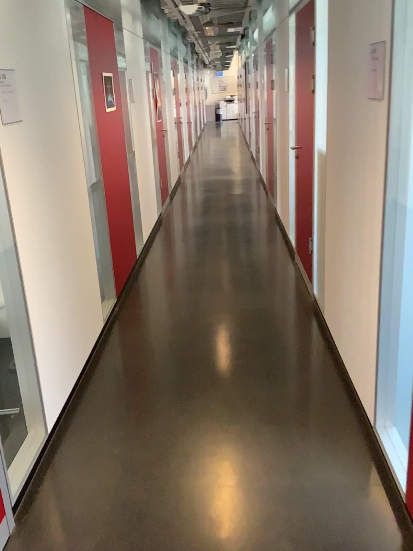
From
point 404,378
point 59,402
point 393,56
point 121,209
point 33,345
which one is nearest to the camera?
point 393,56

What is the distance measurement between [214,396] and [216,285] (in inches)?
67.0

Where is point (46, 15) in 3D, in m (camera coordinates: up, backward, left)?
(1.31, -2.71, 0.81)

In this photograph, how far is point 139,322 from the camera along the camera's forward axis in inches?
156

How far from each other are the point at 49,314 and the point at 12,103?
0.98m

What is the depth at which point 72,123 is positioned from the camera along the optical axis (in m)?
3.18

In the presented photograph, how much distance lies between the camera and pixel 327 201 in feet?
10.6

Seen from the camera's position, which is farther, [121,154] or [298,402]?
[121,154]

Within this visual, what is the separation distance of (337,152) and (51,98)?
1.53m

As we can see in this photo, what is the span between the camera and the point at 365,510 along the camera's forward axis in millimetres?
2131

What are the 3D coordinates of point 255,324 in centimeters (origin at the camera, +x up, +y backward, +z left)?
(-34, -380, -34)

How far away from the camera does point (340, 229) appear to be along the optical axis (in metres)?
2.94

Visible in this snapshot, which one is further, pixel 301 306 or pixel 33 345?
pixel 301 306

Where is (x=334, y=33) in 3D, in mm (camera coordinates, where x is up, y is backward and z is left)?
(1297, -2925, -689)

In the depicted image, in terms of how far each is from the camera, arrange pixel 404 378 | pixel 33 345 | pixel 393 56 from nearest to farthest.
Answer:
pixel 393 56 < pixel 404 378 < pixel 33 345

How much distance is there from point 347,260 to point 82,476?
1645 mm

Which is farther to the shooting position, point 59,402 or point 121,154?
point 121,154

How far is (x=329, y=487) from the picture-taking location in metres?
2.26

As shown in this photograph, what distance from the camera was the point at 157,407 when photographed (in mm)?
2872

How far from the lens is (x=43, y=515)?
2179mm

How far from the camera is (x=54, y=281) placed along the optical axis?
2.72 meters

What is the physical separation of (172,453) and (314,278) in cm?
201

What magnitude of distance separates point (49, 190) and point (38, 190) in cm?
17
